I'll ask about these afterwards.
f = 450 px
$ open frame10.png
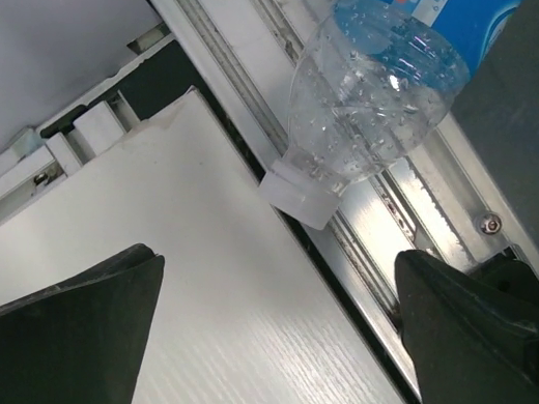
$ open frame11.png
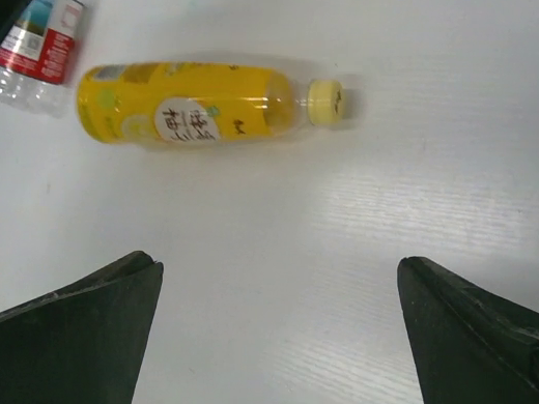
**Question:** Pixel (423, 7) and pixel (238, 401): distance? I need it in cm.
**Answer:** Roughly 32.5 cm.

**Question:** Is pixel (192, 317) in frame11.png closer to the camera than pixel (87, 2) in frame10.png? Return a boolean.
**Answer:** False

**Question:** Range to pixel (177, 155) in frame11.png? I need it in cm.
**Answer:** Roughly 41.1 cm.

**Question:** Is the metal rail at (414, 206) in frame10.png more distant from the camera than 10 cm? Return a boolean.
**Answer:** True

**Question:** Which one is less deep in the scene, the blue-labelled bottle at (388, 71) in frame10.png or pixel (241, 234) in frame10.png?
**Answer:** The blue-labelled bottle at (388, 71) in frame10.png.

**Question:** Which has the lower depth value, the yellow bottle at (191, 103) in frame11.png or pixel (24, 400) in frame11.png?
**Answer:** Pixel (24, 400) in frame11.png.

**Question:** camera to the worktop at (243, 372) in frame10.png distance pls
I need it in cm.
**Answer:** Roughly 22.7 cm.

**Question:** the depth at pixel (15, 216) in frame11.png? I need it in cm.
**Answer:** Roughly 54.3 cm.

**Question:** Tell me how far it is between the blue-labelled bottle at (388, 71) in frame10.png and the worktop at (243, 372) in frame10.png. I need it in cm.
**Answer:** Roughly 16.1 cm.

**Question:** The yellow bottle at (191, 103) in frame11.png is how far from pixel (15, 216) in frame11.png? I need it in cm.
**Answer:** Roughly 34.1 cm.

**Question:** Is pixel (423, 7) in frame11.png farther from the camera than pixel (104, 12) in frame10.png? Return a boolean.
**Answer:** True

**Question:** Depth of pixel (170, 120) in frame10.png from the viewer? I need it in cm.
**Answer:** Roughly 22.4 cm.

